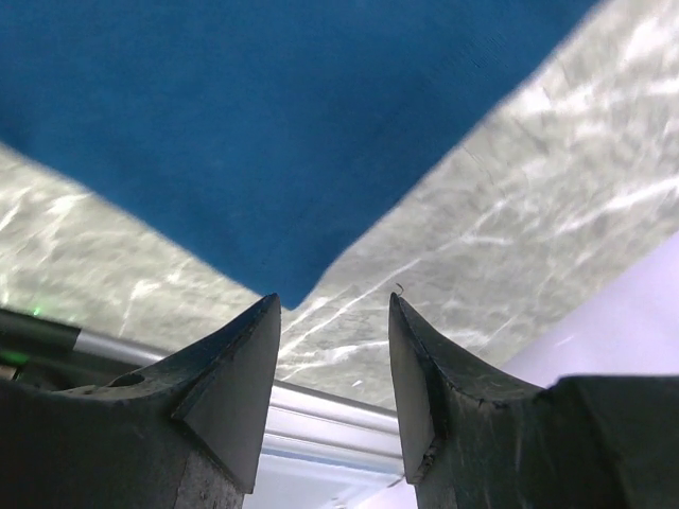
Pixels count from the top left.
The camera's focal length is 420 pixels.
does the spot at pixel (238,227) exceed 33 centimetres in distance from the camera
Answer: no
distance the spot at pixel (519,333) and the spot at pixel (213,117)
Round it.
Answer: 21 centimetres
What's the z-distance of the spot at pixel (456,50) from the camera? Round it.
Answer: 14 centimetres
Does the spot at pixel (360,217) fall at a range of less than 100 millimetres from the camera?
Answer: no
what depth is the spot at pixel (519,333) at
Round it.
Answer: 26 centimetres
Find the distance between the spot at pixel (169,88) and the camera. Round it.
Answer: 13 centimetres
